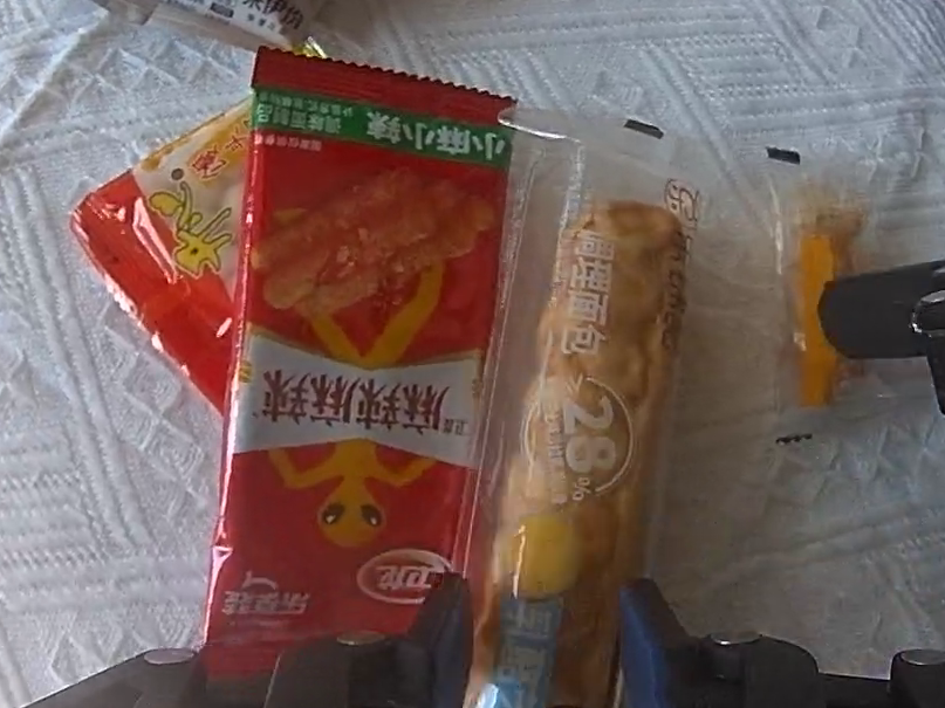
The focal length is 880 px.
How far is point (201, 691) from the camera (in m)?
0.09
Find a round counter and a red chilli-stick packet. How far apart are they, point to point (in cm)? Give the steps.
Round counter: pixel (771, 5), depth ≈ 24.5 cm
Red chilli-stick packet: pixel (363, 365), depth ≈ 18.1 cm
Offset across the image ≈ 15.7 cm
Depth offset = 24.5 - 18.1 = 6.4 cm
Distance = sqrt(offset across the image^2 + depth offset^2) = sqrt(15.7^2 + 6.4^2) = 17.0 cm
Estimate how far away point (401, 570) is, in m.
0.18
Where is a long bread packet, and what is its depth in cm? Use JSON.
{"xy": [596, 365], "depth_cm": 18.1}
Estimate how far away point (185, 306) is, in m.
0.18
